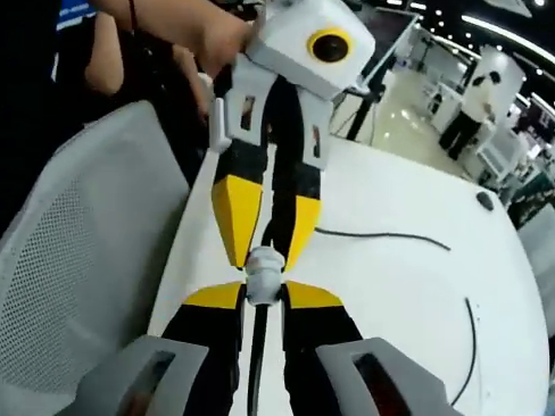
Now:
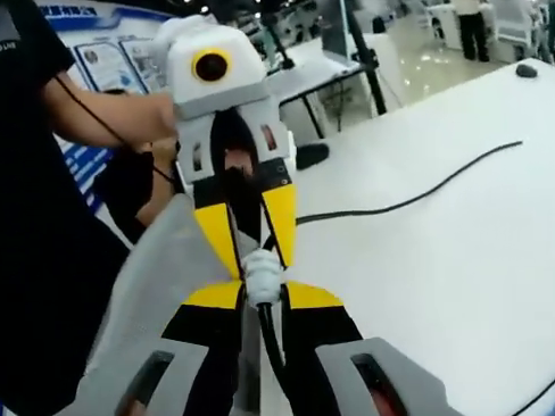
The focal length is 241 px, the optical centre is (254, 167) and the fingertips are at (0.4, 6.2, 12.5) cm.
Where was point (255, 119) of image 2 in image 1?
[310, 114]
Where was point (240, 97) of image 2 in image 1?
[313, 85]
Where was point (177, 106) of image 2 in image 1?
[258, 45]
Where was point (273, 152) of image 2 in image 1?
[315, 160]
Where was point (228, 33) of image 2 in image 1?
[364, 32]
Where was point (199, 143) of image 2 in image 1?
[253, 98]
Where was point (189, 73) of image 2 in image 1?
[307, 35]
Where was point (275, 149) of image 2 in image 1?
[318, 158]
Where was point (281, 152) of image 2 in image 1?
[321, 164]
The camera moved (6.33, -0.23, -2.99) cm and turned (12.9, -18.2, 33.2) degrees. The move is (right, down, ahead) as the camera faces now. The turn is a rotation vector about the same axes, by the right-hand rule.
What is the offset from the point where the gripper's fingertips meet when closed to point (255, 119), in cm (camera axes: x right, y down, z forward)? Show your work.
In image 1: (310, 114)
Lens distortion: small
Corrected for the turn = (310, 114) rotated by (-12.9, 18.2, -33.2) degrees = (364, 118)
Parallax in x = 364 − 255 = 109 px
Pixels from centre = 364 − 254 = 110 px
Depth = (focal length × move right − pixels from centre × move ahead) ÷ parallax = (241 × 6.33 − 110 × (-2.99)) ÷ 109 = (1525.53 − (-328.9)) ÷ 109 = 1854.43 ÷ 109 = 17.0 cm
Right of the camera = (x − centre x) × depth ÷ focal length = (255 − 254) × 17.0 ÷ 241 = 0.1 cm
Down from the camera = (y − centre y) × depth ÷ focal length = (119 − 167) × 17.0 ÷ 241 = -3.4 cm
Offset = (right, down, depth) − fingertips = (0.1, -3.4, 17.0) − (0.4, 6.2, 12.5) = (-0.3, -9.6, 4.5) cm
Between the fingers? no
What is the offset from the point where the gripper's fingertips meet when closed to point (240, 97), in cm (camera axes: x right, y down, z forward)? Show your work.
In image 1: (313, 85)
Lens distortion: small
Corrected for the turn = (313, 85) rotated by (-12.9, 18.2, -33.2) degrees = (348, 93)
Parallax in x = 348 − 240 = 108 px
Pixels from centre = 348 − 254 = 94 px
Depth = (focal length × move right − pixels from centre × move ahead) ÷ parallax = (241 × 6.33 − 94 × (-2.99)) ÷ 108 = (1525.53 − (-281.06)) ÷ 108 = 1806.59 ÷ 108 = 16.7 cm
Right of the camera = (x − centre x) × depth ÷ focal length = (240 − 254) × 16.7 ÷ 241 = -1.0 cm
Down from the camera = (y − centre y) × depth ÷ focal length = (97 − 167) × 16.7 ÷ 241 = -4.9 cm
Offset = (right, down, depth) − fingertips = (-1.0, -4.9, 16.7) − (0.4, 6.2, 12.5) = (-1.4, -11.1, 4.2) cm
Between the fingers? no
